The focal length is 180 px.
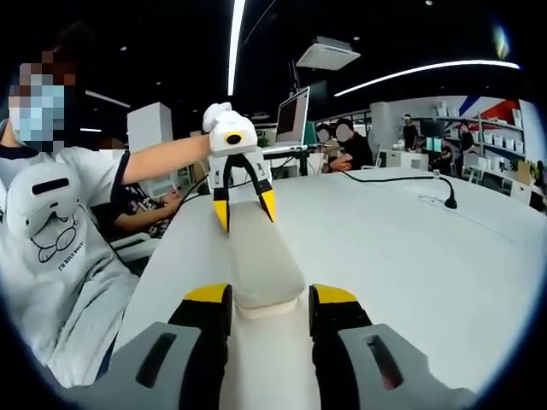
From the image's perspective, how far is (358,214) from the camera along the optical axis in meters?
0.306

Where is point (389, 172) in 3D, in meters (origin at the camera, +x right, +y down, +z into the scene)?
(0.544, -0.145, 0.693)

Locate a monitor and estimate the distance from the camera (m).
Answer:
[292,115], 0.732 m

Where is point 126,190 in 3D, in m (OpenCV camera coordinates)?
(-0.776, -0.073, 0.732)

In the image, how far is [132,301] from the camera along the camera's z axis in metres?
0.130

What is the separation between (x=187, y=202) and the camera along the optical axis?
506 mm

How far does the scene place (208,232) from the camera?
29.4 centimetres

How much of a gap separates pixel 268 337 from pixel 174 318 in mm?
75

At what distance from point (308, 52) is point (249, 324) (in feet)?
11.228

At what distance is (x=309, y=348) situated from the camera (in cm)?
9.4

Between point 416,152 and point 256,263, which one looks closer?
point 256,263

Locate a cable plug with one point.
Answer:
[453, 203]

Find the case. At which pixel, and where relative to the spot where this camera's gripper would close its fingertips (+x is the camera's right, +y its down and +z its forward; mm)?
(260, 253), offset (-22, -7, 45)

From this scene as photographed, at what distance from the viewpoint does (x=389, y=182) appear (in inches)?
20.79

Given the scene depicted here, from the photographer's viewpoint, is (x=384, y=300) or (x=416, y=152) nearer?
(x=384, y=300)

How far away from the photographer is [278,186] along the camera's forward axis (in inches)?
22.94

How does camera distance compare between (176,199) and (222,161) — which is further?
(176,199)

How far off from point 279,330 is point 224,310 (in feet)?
0.195

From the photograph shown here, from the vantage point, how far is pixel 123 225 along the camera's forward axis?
25.69 inches

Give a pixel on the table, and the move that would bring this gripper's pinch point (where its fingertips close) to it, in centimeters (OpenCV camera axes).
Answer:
(410, 257), offset (15.8, 0.9, 3.6)

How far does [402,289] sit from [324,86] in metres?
2.062
